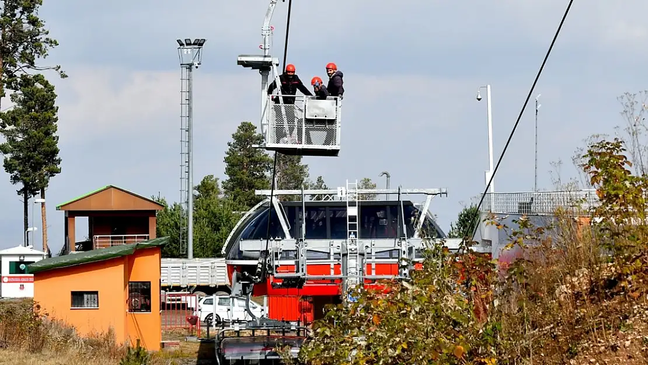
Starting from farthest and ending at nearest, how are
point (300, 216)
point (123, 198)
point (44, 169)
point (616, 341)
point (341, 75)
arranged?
point (44, 169)
point (123, 198)
point (300, 216)
point (341, 75)
point (616, 341)

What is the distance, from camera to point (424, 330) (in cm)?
1041

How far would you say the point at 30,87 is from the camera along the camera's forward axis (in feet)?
191

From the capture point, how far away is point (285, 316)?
29516 mm

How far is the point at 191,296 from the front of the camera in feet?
124

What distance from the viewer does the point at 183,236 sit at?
65250mm

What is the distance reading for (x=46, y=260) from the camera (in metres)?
25.1

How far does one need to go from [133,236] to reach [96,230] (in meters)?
3.52

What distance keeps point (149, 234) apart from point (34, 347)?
29693 mm

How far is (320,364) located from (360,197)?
27177 millimetres

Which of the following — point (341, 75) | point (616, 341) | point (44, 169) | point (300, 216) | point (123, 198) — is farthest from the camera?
point (44, 169)

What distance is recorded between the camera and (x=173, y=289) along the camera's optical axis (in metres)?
51.7

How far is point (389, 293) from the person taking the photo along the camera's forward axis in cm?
1196

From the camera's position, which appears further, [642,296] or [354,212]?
[354,212]

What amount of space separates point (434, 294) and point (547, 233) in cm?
390

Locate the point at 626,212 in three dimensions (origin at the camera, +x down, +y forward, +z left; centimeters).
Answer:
(34, 1088, -345)

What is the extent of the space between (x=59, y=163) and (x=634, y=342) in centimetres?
6471

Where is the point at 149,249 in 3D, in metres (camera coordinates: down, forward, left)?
(1.85, 26.55, 4.87)

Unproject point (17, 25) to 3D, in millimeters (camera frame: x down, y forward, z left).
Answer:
(-8939, 54469, 17495)

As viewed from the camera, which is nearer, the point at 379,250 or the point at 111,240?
the point at 379,250

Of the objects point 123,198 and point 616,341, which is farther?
point 123,198

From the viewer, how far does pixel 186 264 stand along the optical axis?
49.6 metres

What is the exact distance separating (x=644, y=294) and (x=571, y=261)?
3.48 ft
